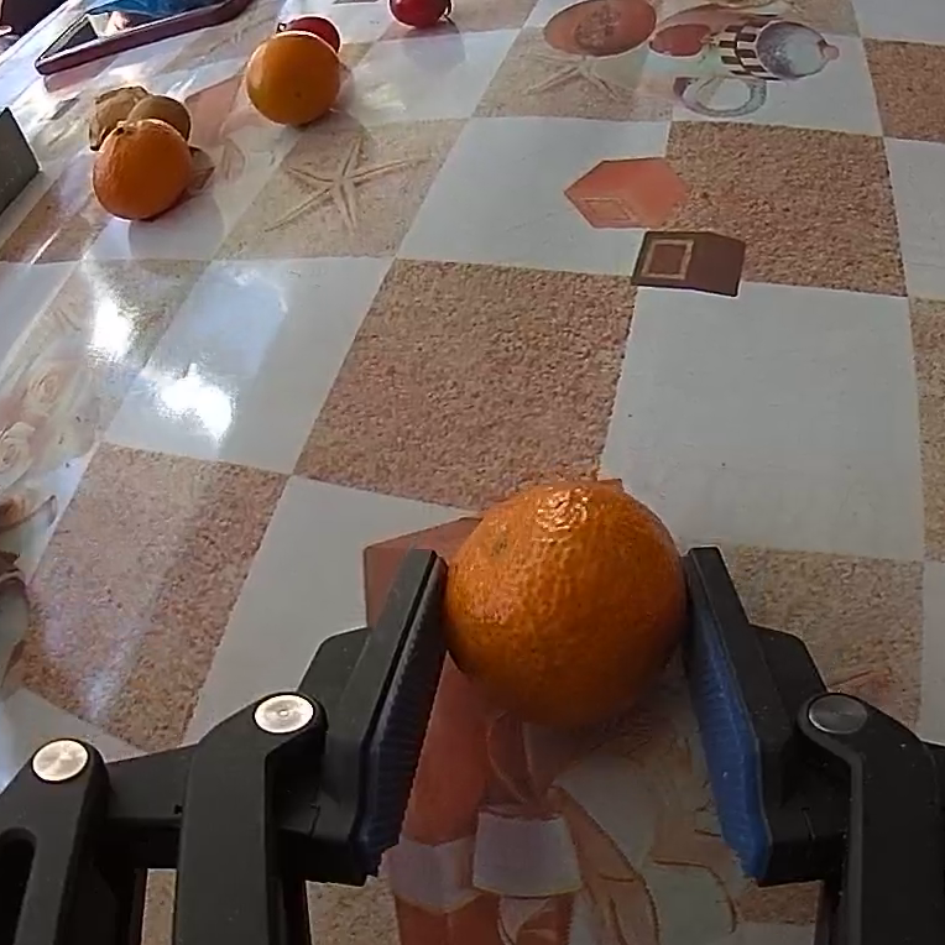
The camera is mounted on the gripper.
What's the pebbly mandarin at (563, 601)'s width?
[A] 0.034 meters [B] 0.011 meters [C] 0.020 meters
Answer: [A] 0.034 meters
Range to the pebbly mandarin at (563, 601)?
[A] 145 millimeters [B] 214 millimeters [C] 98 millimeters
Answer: [C] 98 millimeters
